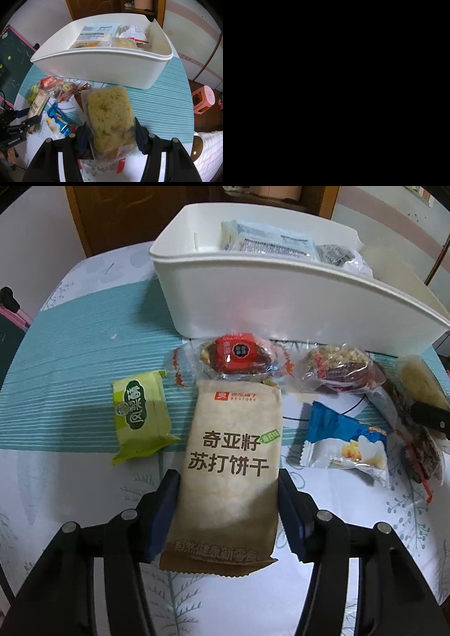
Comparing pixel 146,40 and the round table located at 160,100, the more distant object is pixel 146,40.
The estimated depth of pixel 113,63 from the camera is 10.2 centimetres.
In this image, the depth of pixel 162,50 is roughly 10.1 centimetres.
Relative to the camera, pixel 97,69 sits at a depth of 12.5 centimetres.
